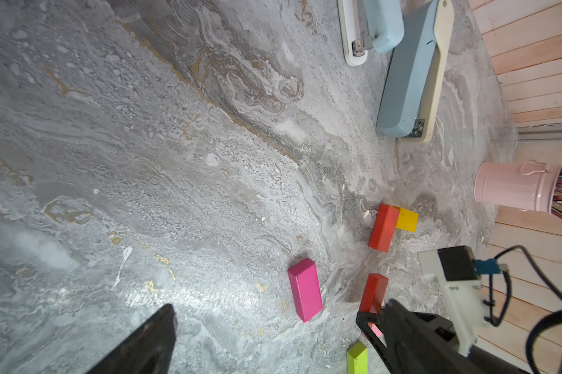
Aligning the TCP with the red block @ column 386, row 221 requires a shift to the right.
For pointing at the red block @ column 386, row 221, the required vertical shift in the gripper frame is down.
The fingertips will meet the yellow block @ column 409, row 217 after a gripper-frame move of 7.5 inches right, 3.3 inches down and 7.8 inches forward.
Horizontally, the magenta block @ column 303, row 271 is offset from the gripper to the right.
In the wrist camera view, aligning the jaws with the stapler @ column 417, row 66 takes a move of 6.1 inches right and 3.9 inches up.
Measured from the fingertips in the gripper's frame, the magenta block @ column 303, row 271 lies 0.9 inches right, 3.2 inches down and 3.8 inches forward.
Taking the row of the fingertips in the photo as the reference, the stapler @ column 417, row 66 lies above it.
